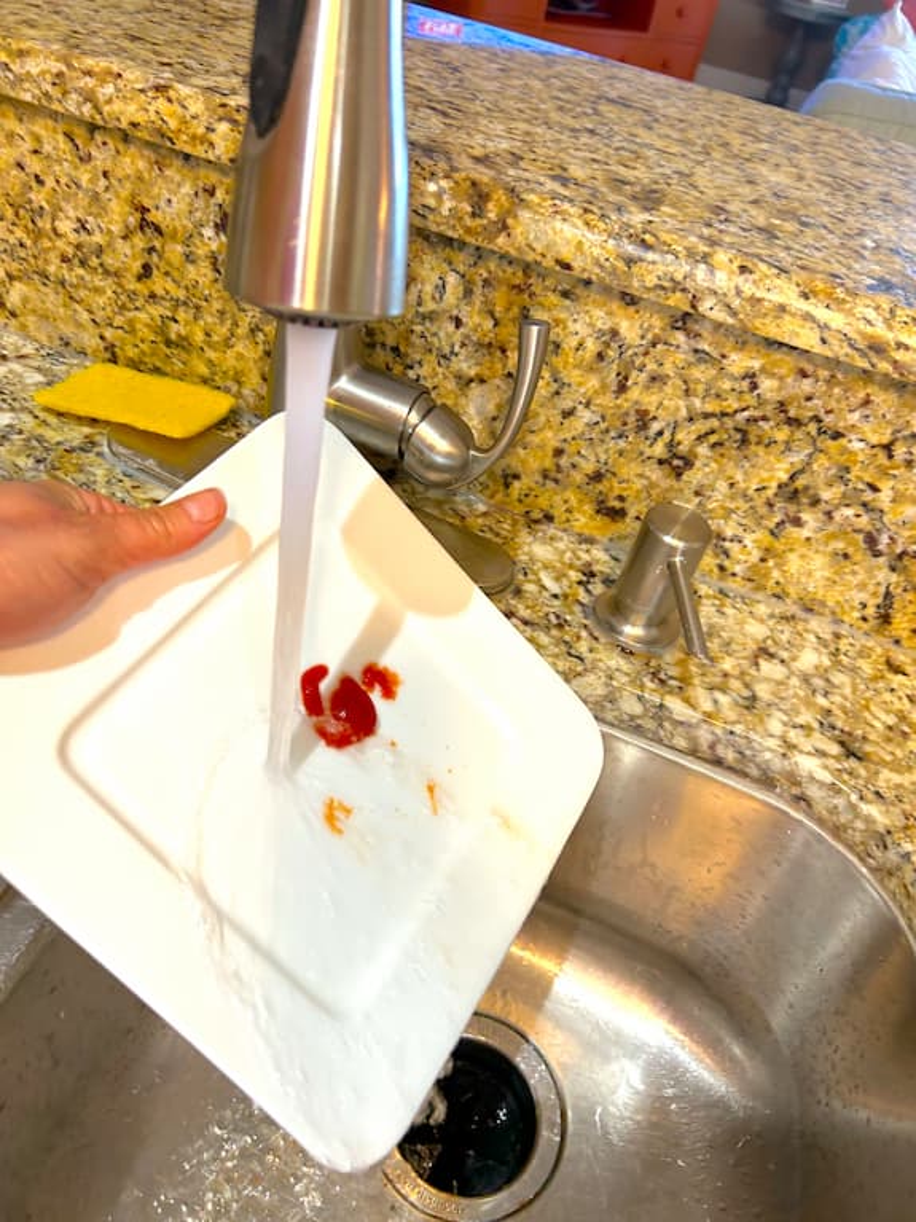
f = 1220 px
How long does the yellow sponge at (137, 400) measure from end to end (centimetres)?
11.3 centimetres
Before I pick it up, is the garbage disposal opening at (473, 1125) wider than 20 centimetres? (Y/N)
N
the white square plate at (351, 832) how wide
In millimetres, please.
255 millimetres
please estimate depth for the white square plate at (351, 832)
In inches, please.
21.4 inches
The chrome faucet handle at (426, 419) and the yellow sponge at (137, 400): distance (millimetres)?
198 millimetres
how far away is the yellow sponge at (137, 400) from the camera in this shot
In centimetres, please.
72.9 centimetres
